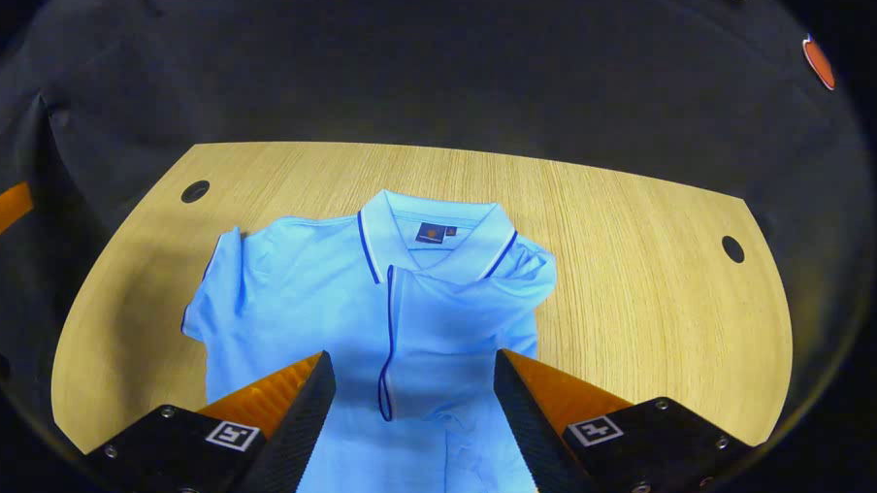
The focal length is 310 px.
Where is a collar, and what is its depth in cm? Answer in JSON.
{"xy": [470, 261], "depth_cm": 30.0}
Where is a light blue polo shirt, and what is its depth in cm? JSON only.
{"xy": [402, 285], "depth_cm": 27.7}
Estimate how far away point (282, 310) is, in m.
0.27
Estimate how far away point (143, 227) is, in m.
0.37
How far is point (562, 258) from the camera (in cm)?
30.3
